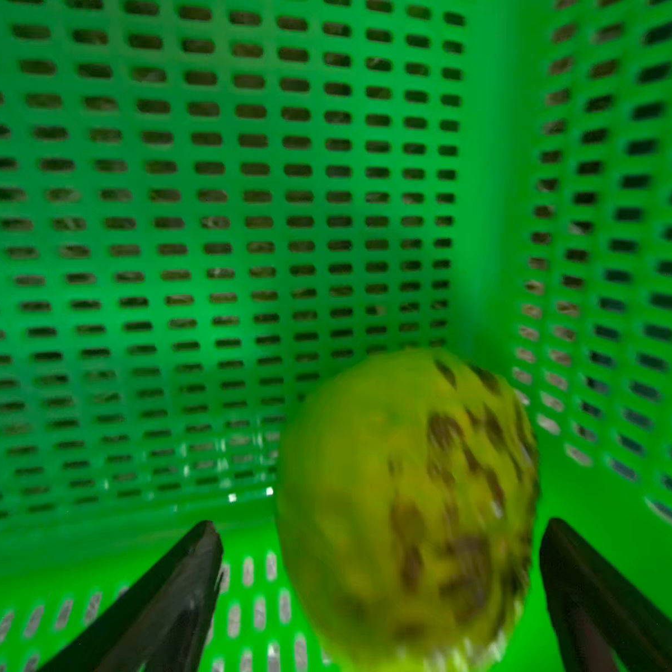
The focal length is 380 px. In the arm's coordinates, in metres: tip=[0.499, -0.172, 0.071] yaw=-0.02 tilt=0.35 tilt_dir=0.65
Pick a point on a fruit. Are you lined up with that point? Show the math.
Fruit: pixel (407, 491)
Where the gripper would land: (343, 440)
Offset right in the image ~ 0.003 m
Offset up in the image ~ 0.021 m, ignoring height (the point only appears below the landing spot because of the viewpoint)
Image right, in the arm's axes = (cos(yaw), sin(yaw)) = (cos(-0.02), sin(-0.02)) = (1.000, -0.020)
Image up, in the arm's axes = (-sin(yaw), cos(yaw)) = (0.020, 1.000)
Move = offset right * image right + offset up * image up = 0.003 * (1.000, -0.020) + 0.021 * (0.020, 1.000) = (0.003, 0.021) m
Goal = tip + move = (0.499, -0.172) + (0.003, 0.021) = (0.502, -0.151) m
Distance to move = sqrt(0.003**2 + 0.021**2) = 0.021 m
Lined up (within 0.02 m)? 0.021 >= 0.02, so no
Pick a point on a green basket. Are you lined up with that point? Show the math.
Green basket: pixel (176, 201)
Where the gripper would land: (343, 440)
Offset right in the image ~ -0.046 m
Offset up in the image ~ 0.078 m
Image right, in the arm's axes = (cos(yaw), sin(yaw)) = (cos(-0.02), sin(-0.02)) = (1.000, -0.020)
Image up, in the arm's axes = (-sin(yaw), cos(yaw)) = (0.020, 1.000)
Move = offset right * image right + offset up * image up = -0.046 * (1.000, -0.020) + 0.078 * (0.020, 1.000) = (-0.044, 0.079) m
Goal = tip + move = (0.499, -0.172) + (-0.044, 0.079) = (0.455, -0.093) m
Distance to move = sqrt((-0.044)**2 + 0.079**2) = 0.090 m
Lined up (within 0.02 m)? 0.090 >= 0.02, so no
